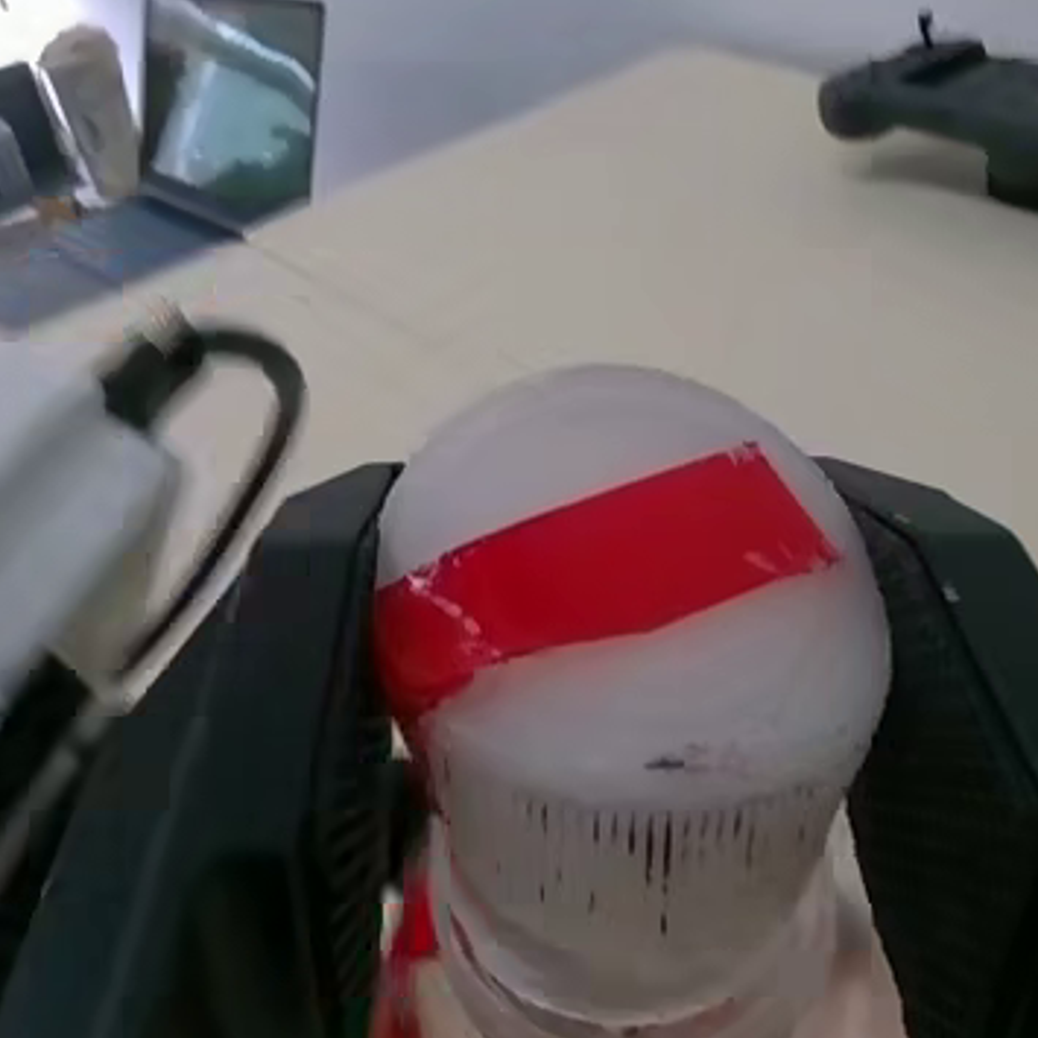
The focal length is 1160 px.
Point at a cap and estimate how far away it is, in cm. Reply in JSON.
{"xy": [630, 592], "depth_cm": 7.2}
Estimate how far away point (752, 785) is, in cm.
6.7
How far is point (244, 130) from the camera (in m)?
1.102
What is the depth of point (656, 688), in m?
0.069
